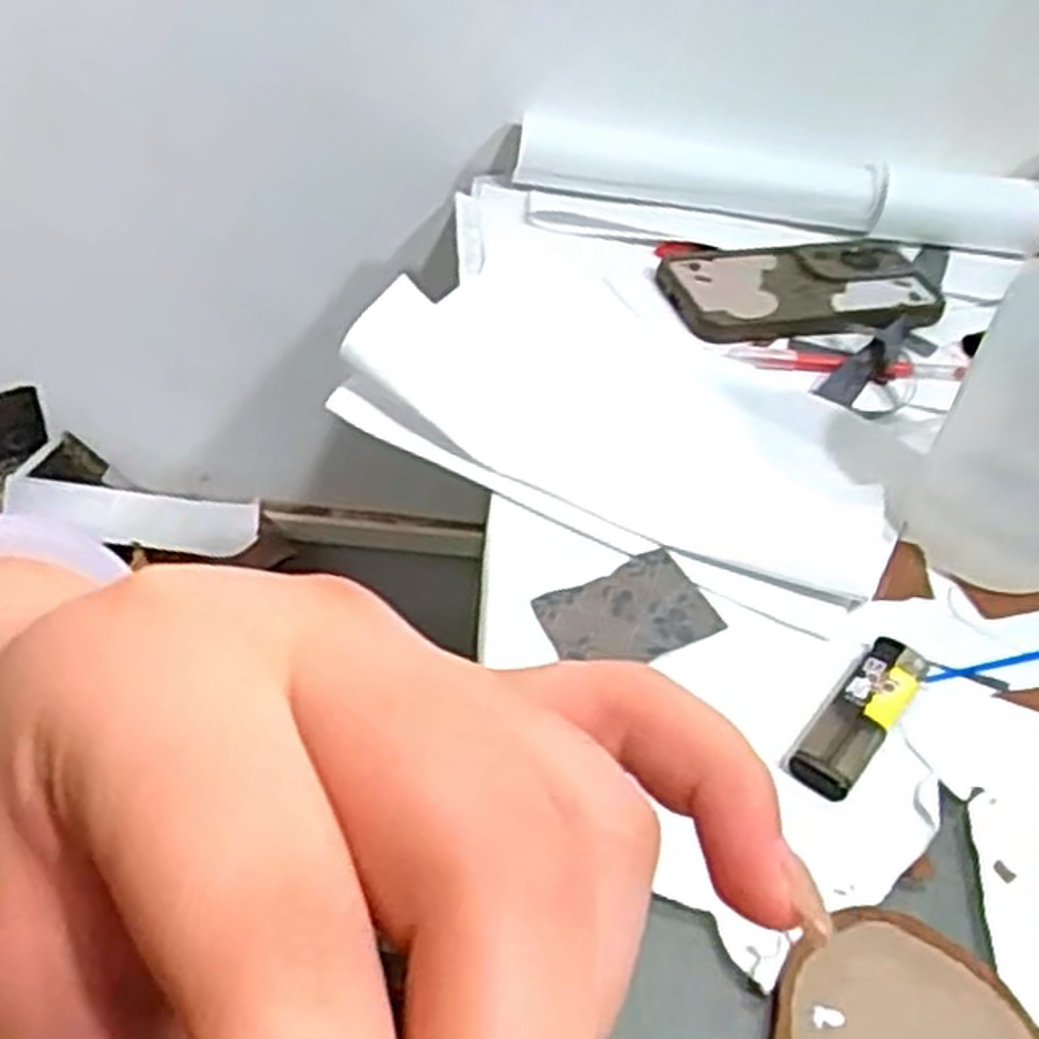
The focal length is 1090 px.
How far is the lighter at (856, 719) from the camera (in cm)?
40.0
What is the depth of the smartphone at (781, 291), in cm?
62.5
